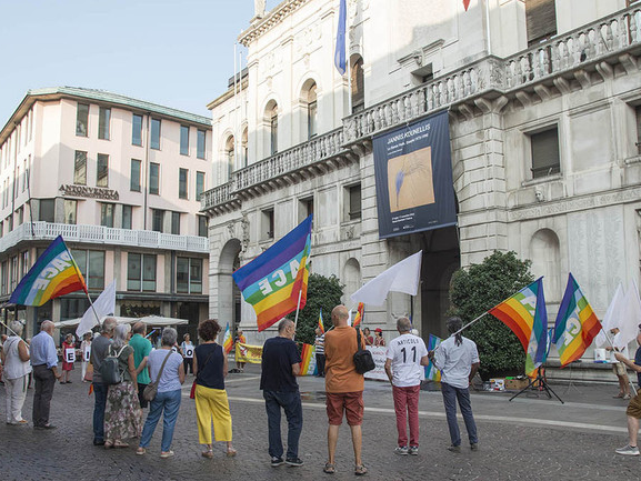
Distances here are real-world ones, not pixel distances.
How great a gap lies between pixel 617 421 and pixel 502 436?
255 centimetres

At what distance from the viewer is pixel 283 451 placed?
26.9 feet

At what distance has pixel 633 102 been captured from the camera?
56.3 ft

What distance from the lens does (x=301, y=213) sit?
29546 mm

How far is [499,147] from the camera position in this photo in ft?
65.4

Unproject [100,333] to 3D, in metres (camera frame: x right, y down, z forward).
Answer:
(-3.59, 1.52, 9.95)

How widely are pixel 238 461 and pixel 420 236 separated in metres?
18.9

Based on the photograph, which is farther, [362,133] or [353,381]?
[362,133]

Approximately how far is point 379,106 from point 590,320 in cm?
1372

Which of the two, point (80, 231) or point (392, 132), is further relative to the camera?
point (80, 231)

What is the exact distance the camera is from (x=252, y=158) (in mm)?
34696

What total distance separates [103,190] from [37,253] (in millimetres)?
6943

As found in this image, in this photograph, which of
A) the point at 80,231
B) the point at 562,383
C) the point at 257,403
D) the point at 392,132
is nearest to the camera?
the point at 257,403

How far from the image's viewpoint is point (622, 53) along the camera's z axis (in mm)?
16836

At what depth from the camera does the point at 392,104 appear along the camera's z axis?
23281 mm

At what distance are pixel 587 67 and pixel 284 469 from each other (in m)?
15.0

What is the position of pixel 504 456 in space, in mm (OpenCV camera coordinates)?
(2455, 2870, 8113)

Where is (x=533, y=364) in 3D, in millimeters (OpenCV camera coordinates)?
(4385, 2562, 12623)

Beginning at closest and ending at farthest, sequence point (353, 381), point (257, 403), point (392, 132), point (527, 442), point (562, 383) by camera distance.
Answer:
1. point (353, 381)
2. point (527, 442)
3. point (257, 403)
4. point (562, 383)
5. point (392, 132)

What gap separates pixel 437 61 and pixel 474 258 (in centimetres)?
774

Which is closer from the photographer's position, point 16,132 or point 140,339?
point 140,339

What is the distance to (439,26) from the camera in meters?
22.9

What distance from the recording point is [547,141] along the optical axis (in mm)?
19381
